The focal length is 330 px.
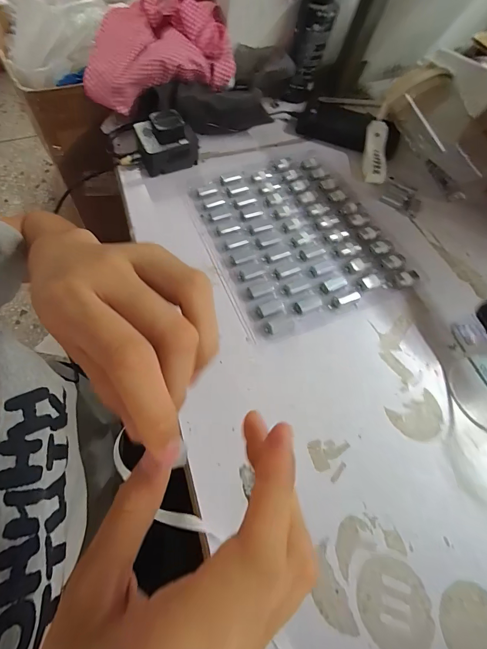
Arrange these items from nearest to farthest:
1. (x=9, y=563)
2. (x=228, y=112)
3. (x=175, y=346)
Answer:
1. (x=175, y=346)
2. (x=9, y=563)
3. (x=228, y=112)

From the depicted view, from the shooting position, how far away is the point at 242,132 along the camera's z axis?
0.478m

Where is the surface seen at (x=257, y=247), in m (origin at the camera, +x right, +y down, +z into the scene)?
(0.015, -0.103, 0.407)

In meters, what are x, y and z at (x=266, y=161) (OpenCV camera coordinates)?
(0.034, -0.251, 0.462)

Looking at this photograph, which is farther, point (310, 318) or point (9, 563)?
point (310, 318)

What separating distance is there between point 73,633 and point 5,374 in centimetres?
16.2

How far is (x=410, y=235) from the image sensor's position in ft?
1.478

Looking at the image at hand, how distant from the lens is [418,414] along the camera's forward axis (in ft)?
1.232

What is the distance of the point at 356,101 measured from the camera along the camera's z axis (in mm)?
558

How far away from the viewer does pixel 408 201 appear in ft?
1.551

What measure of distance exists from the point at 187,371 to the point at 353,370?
11.13 inches

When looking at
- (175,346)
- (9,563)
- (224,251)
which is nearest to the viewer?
(175,346)

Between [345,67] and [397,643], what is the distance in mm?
723

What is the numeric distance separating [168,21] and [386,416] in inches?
24.11

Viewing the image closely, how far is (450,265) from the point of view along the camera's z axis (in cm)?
44.7

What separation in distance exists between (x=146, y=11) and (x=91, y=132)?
0.221 m

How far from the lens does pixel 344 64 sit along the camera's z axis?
0.530m

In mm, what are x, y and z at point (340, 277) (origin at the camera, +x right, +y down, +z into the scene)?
(111, -64, 409)

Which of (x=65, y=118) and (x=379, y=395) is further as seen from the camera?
(x=65, y=118)

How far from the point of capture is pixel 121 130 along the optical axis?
44.0 centimetres

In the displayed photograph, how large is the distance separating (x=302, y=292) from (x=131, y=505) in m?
0.299

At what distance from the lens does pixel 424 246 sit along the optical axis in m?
0.445

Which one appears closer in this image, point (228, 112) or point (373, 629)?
point (373, 629)
